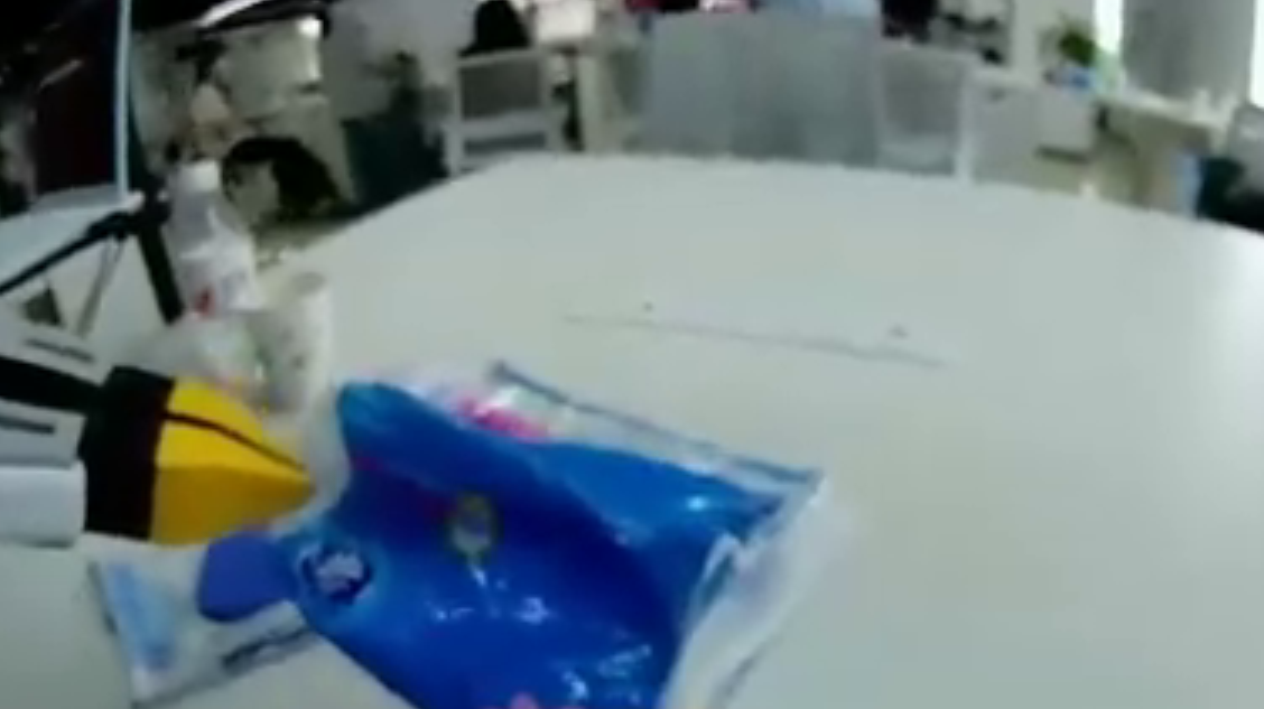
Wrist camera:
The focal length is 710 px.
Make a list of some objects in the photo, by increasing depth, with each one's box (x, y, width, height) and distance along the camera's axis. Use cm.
- white cup: [245, 272, 88, 141], 43.5 cm
- clear plastic bottle: [165, 161, 97, 155], 45.0 cm
- white chair: [881, 44, 94, 131], 189.2 cm
- green potted plant: [1042, 17, 57, 70], 261.2 cm
- white chair: [444, 50, 121, 125], 279.1 cm

